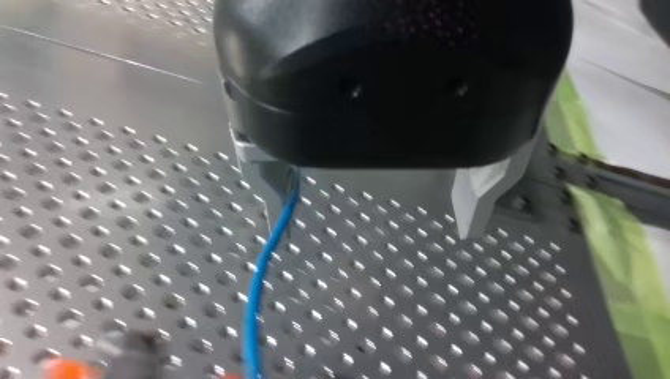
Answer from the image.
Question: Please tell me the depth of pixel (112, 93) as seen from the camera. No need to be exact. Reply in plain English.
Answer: Seen from the camera, pixel (112, 93) lies at a depth of 33 centimeters.

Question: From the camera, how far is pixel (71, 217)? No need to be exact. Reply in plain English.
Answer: In this image, the depth of pixel (71, 217) is roughly 25 centimeters.

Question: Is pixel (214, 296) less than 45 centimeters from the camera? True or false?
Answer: true

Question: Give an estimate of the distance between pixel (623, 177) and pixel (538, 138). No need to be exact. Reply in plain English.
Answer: Going straight from pixel (623, 177) to pixel (538, 138) covers 9 centimeters.

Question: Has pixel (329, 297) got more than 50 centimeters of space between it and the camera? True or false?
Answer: false

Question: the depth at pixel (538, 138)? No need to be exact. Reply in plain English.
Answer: From where the picture was taken, pixel (538, 138) is about 43 centimeters away.

